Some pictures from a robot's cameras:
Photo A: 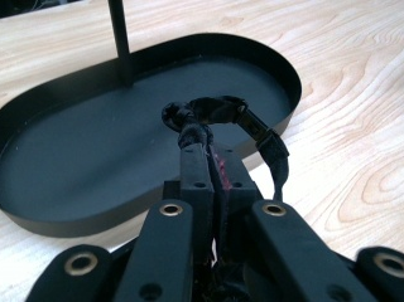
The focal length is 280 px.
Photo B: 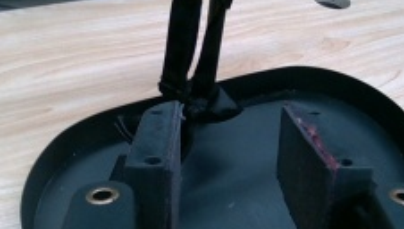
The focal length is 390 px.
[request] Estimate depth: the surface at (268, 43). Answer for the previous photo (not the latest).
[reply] 36.8 cm
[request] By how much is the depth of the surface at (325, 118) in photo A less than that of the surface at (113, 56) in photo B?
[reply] 10.5 cm
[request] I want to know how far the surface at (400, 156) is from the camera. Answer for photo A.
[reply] 26.2 cm
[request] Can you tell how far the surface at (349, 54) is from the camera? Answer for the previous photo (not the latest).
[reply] 36.2 cm
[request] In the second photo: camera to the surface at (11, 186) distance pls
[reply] 27.6 cm
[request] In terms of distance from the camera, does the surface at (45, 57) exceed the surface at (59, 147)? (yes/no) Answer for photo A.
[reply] Yes
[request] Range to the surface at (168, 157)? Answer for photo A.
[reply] 23.9 cm
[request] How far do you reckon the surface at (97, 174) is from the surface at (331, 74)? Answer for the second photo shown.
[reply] 21.9 cm
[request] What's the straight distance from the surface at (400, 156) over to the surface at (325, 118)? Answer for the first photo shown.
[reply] 7.2 cm
